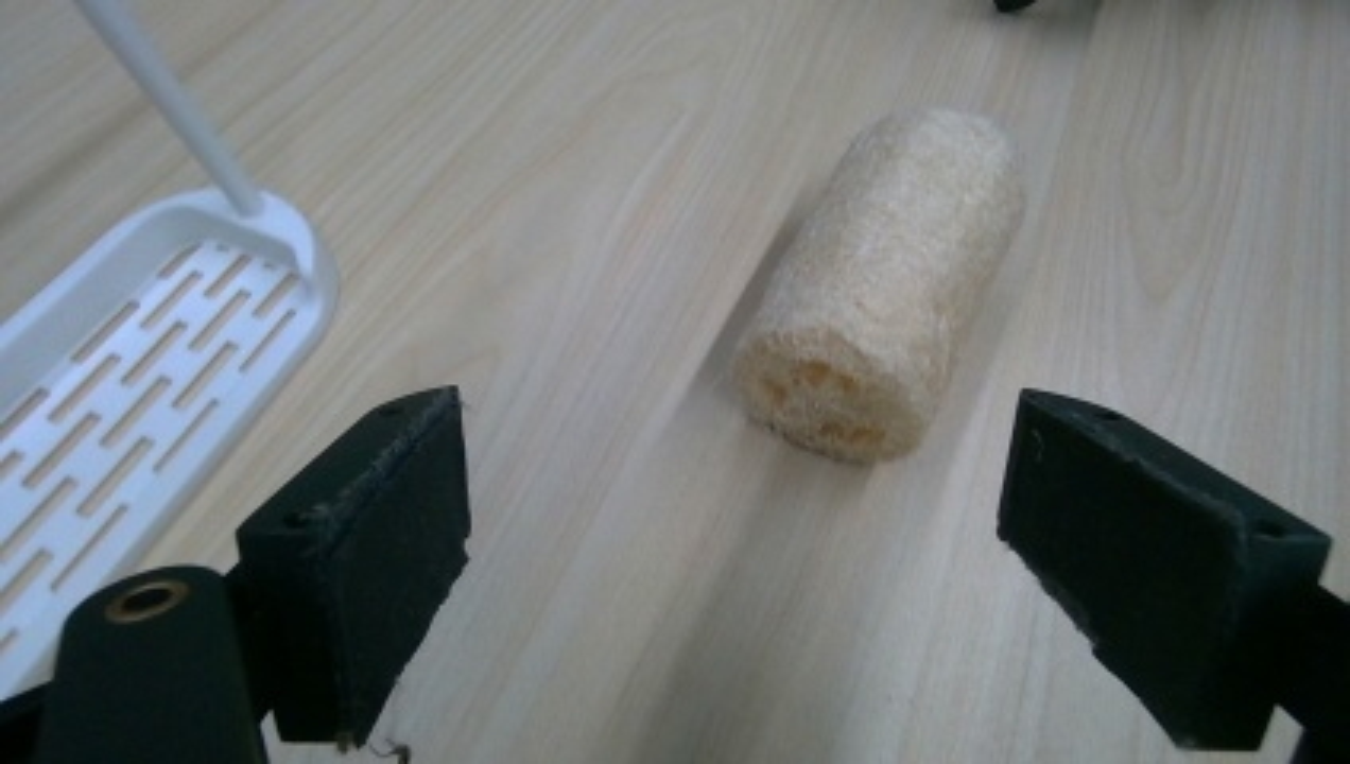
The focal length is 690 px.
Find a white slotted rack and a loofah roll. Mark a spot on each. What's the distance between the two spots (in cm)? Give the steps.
White slotted rack: pixel (151, 361), depth ≈ 18.8 cm
Loofah roll: pixel (883, 288), depth ≈ 14.5 cm
Difference across the image ≈ 18.8 cm
Depth difference = 18.8 - 14.5 = 4.3 cm
Distance = √(difference across the image² + depth difference²) = √(18.8² + 4.3²) = 19.3 cm
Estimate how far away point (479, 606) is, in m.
0.16
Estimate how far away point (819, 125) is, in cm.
24.0
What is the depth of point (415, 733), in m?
0.15
